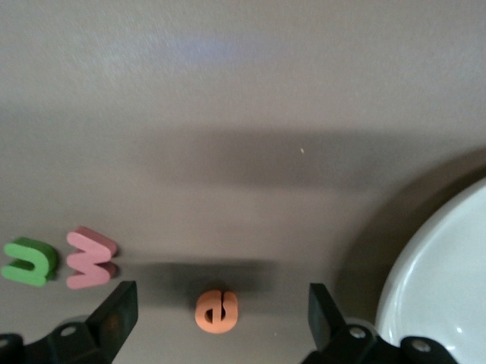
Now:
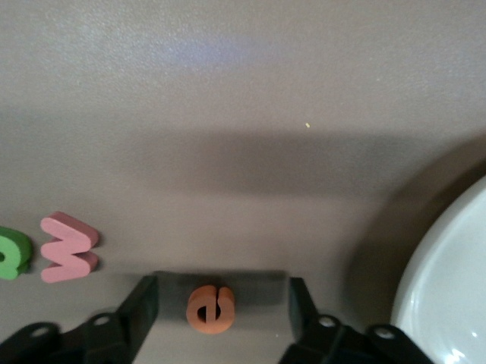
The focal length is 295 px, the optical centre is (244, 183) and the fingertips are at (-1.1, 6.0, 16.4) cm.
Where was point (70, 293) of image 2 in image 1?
[91, 297]
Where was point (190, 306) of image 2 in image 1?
[198, 309]
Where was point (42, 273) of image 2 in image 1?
[67, 280]
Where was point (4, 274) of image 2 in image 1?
[34, 282]
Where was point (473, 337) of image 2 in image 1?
[458, 332]
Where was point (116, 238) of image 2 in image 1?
[133, 248]
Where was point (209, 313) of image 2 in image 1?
[215, 315]
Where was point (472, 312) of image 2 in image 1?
[457, 311]
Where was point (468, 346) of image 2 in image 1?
[454, 342]
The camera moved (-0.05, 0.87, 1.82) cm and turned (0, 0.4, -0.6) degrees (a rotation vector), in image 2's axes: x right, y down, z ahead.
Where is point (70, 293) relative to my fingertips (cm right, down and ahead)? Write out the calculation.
In image 1: (91, 297)
Lens distortion: small
With the camera's turn undone = (91, 297) rotated by (0, -0.4, 0.6) degrees = (87, 296)
Parallax in x = 87 - 70 = 17 px
Pixels from centre = 87 - 244 = -157 px
Depth = (focal length × move right - pixels from centre × move ahead) / parallax = (295 × (-0.05) - (-157) × 1.82) / 17 = (-14.75 - (-285.74)) / 17 = 270.99 / 17 = 15.9 cm
Right of the camera = (x - centre x) × depth / focal length = (70 - 244) × 15.9 / 295 = -9.4 cm
Down from the camera = (y - centre y) × depth / focal length = (293 - 183) × 15.9 / 295 = 5.9 cm
From the fingertips = (right, down, depth) - fingertips = (-9.4, 5.9, 15.9) - (-1.1, 6.0, 16.4) = (-8.3, -0.1, -0.5) cm
Would closing now pinch that exact spot? no
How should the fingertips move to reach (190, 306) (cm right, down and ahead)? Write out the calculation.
In image 1: (198, 309)
Lens distortion: small
With the camera's turn undone = (198, 309) rotated by (0, -0.4, 0.6) degrees = (195, 309)
Parallax in x = 195 - 190 = 5 px, too small to triangulate
Estimated depth ≈ 15.2 cm
Right of the camera = (x - centre x) × depth / focal length = (190 - 244) × 15.2 / 295 = -2.8 cm
Down from the camera = (y - centre y) × depth / focal length = (306 - 183) × 15.2 / 295 = 6.3 cm
From the fingertips = (right, down, depth) - fingertips = (-2.8, 6.3, 15.2) - (-1.1, 6.0, 16.4) = (-1.7, 0.3, -1.2) cm
Would closing now pinch that exact spot? yes
